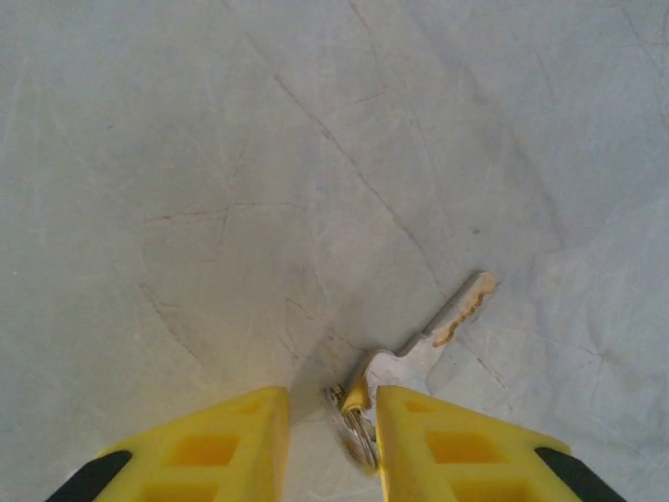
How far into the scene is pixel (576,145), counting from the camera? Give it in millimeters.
About 107 mm.
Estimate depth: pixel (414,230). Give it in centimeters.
9.6 cm or so.
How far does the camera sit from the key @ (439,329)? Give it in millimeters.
Estimated at 103 mm.
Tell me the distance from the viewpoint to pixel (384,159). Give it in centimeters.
About 9.1 cm from the camera.
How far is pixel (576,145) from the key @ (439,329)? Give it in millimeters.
Around 61 mm.
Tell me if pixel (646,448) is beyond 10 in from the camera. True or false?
false
